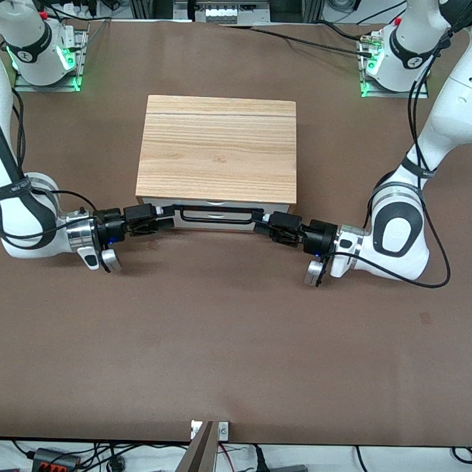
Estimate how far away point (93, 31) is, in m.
1.327
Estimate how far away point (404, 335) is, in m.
1.033
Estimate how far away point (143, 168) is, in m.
0.940
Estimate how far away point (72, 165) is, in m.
1.188
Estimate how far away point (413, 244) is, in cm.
80.5
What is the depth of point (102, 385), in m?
0.997
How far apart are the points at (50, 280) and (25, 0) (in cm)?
70.0
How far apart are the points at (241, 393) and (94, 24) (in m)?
1.176
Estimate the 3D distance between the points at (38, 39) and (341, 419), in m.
1.220
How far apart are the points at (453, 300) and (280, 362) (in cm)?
46.4
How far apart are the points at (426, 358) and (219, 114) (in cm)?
75.4
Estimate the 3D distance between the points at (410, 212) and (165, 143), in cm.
52.9
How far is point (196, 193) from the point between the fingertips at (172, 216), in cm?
7.8
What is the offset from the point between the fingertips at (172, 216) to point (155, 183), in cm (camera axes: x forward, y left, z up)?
-2.0, 3.5, 7.2
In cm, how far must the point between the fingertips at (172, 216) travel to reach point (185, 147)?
15.9
